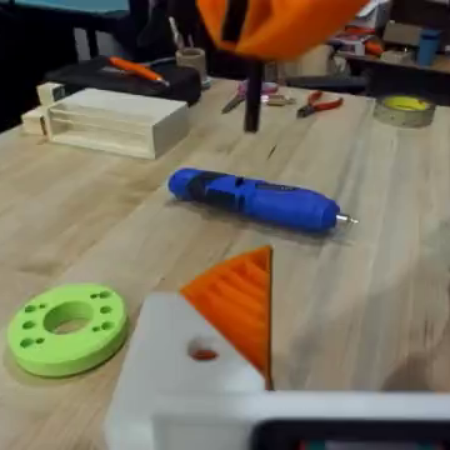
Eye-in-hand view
<question>How long does the screwdriver seen at (291, 206) measure from end to end? I need it in centimeters. Roughly is fine. Spell it out.</question>
<answer>Twenty-three centimetres</answer>
<question>To grasp the screwdriver seen at (291, 206), what opening width is needed? I need it in centimeters. Roughly is fine. Spell it out.</question>
<answer>Four centimetres</answer>
<question>Compare the depth of the tape roll seen at (403, 110) and the screwdriver seen at (291, 206); which is closer to the camera?</question>
<answer>The screwdriver</answer>
<question>Looking at this picture, how long is the wooden block seen at (133, 125)? I need it in centimeters. Roughly is fine. Spell it out.</question>
<answer>Twenty-one centimetres</answer>
<question>From where this photo was taken, how far away is the wooden block seen at (133, 125)? I need it in centimeters. Roughly is fine. Spell it out.</question>
<answer>Sixty-five centimetres</answer>
